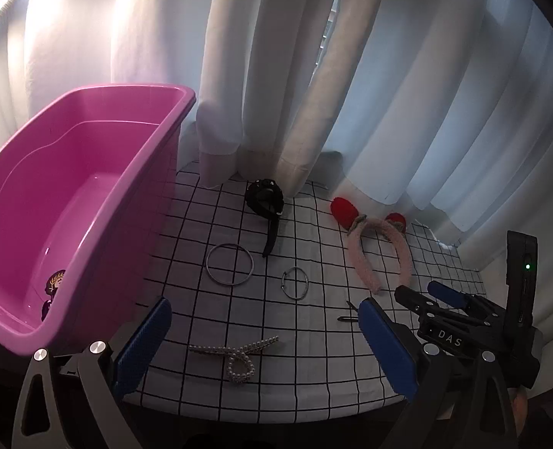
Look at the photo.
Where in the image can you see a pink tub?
74,191
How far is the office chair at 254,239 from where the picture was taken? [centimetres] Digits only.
Can't see any office chair
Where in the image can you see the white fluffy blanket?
No white fluffy blanket in this image
